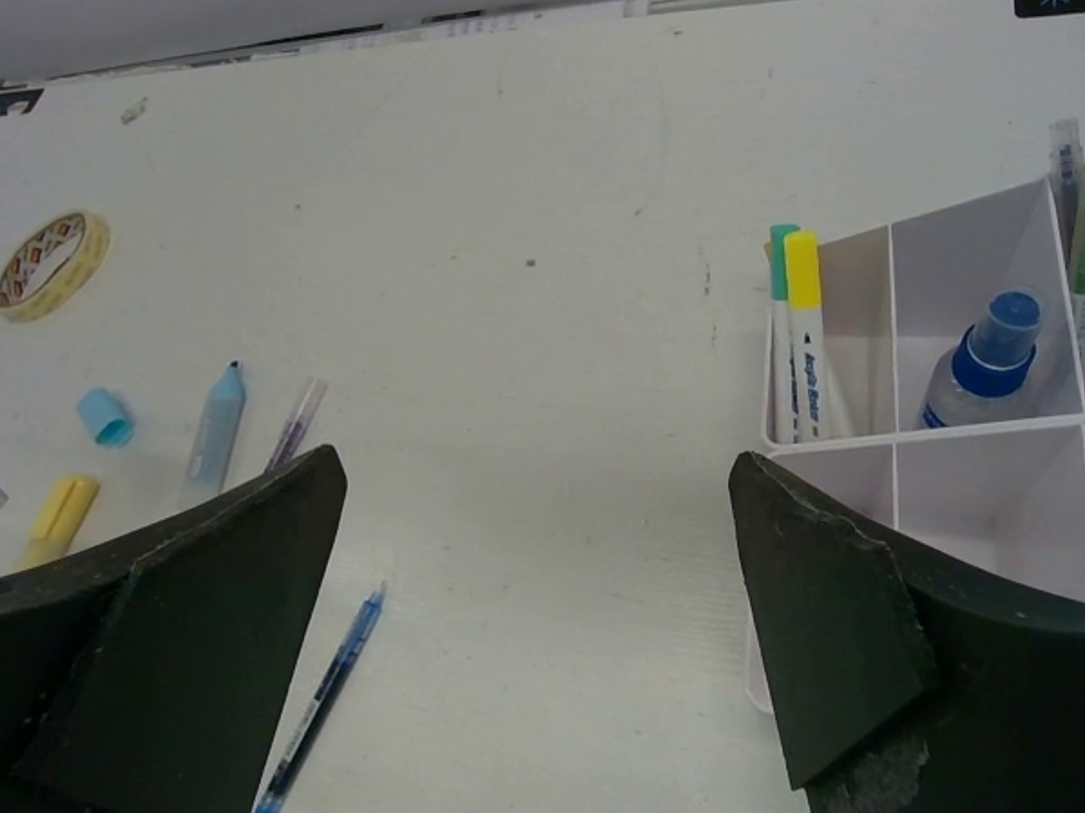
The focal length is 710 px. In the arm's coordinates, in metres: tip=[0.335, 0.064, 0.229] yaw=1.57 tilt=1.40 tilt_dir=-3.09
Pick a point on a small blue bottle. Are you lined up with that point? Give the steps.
Small blue bottle: pixel (977, 379)
Where the gripper would land if lowered vertically: (682, 636)
Error right in the picture ≈ 0.119 m
Error up in the picture ≈ 0.061 m
Picture right, in the arm's axes = (cos(yaw), sin(yaw)) = (cos(1.57), sin(1.57)) = (0.001, 1.000)
Picture up, in the arm's axes = (-sin(yaw), cos(yaw)) = (-1.000, 0.001)
Move = error right × picture right + error up × picture up = 0.119 × (0.001, 1.000) + 0.061 × (-1.000, 0.001) = (-0.061, 0.119) m
Goal = tip + move = (0.335, 0.064) + (-0.061, 0.119) = (0.274, 0.183) m
Length of the move = √((-0.061)² + 0.119²) = 0.134 m
Lined up (within 0.02 m)? 0.134 ≥ 0.02, so no
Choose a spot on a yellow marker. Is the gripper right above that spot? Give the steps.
Yellow marker: pixel (64, 513)
Where the gripper would land if lowered vertically: (682, 636)
Error right in the picture ≈ -0.386 m
Error up in the picture ≈ 0.088 m
Picture right, in the arm's axes = (cos(yaw), sin(yaw)) = (cos(1.57), sin(1.57)) = (0.001, 1.000)
Picture up, in the arm's axes = (-sin(yaw), cos(yaw)) = (-1.000, 0.001)
Move = error right × picture right + error up × picture up = -0.386 × (0.001, 1.000) + 0.088 × (-1.000, 0.001) = (-0.088, -0.386) m
Goal = tip + move = (0.335, 0.064) + (-0.088, -0.386) = (0.247, -0.322) m
Length of the move = √((-0.088)² + (-0.386)²) = 0.396 m
Lined up (within 0.02 m)? 0.396 ≥ 0.02, so no
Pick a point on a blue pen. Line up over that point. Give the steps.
Blue pen: pixel (325, 696)
Where the gripper would land if lowered vertically: (682, 636)
Error right in the picture ≈ -0.181 m
Error up in the picture ≈ -0.022 m
Picture right, in the arm's axes = (cos(yaw), sin(yaw)) = (cos(1.57), sin(1.57)) = (0.001, 1.000)
Picture up, in the arm's axes = (-sin(yaw), cos(yaw)) = (-1.000, 0.001)
Move = error right × picture right + error up × picture up = -0.181 × (0.001, 1.000) + (-0.022) × (-1.000, 0.001) = (0.022, -0.181) m
Goal = tip + move = (0.335, 0.064) + (0.022, -0.181) = (0.357, -0.117) m
Length of the move = √(0.022² + (-0.181)²) = 0.182 m
Lined up to begin with (within 0.02 m)? 0.182 ≥ 0.02, so no
